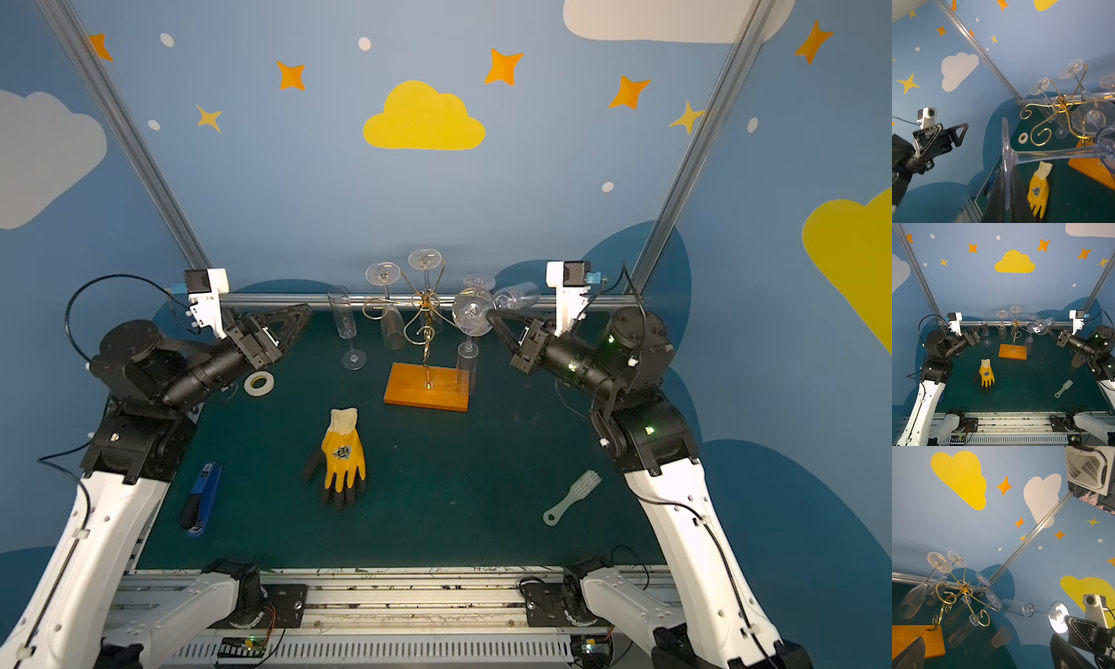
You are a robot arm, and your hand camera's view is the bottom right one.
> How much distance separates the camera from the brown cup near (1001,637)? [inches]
28.4
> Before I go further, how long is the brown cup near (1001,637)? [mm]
130
